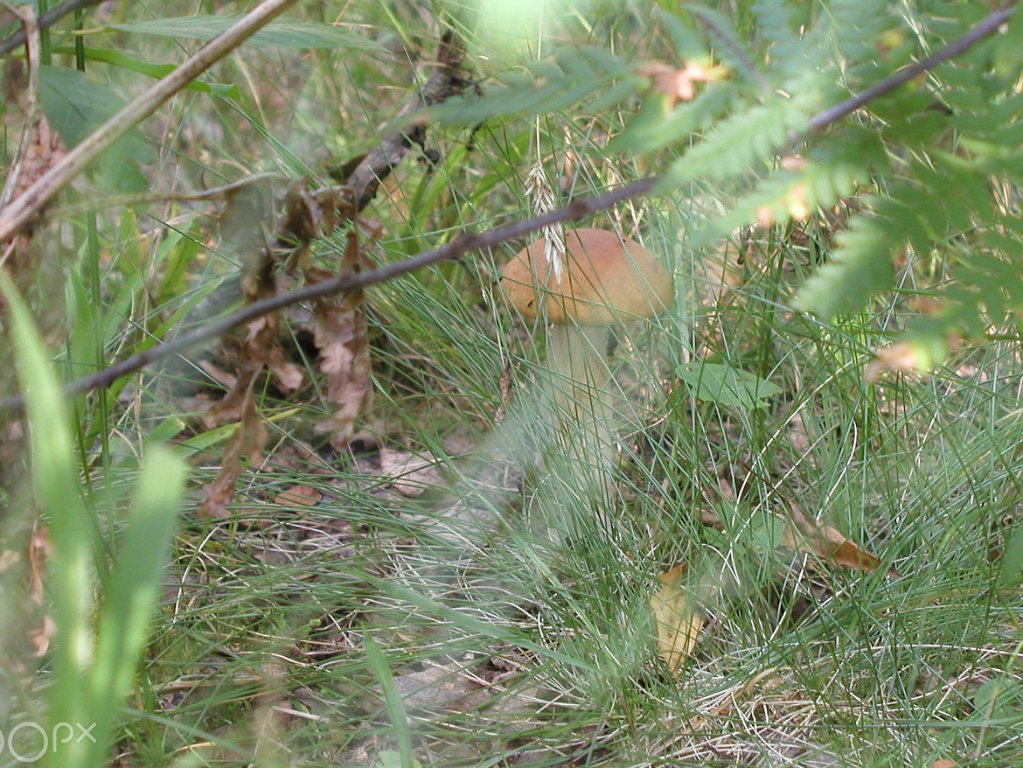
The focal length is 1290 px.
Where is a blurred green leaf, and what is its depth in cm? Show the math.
Position in the image: (257, 40)
Endpoints: (112, 24), (378, 45)
Apparent size = √((378 − 112)² + (45 − 24)²) = 267 px
Actual size ≈ 11.2 cm
Distance from the camera = focal length × actual size / apparent size = 1290 × 11.2 / 267 = 54.1 cm
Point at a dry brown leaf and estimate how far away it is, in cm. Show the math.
Position in the image: (345, 343)
Endpoints: (340, 446), (357, 219)
Apparent size = √((357 − 340)² + (446 − 219)²) = 228 px
Actual size ≈ 9.3 cm
Distance from the camera = focal length × actual size / apparent size = 1290 × 9.3 / 228 = 52.6 cm
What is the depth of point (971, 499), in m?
0.682
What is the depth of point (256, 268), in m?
0.521
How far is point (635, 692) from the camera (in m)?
0.606
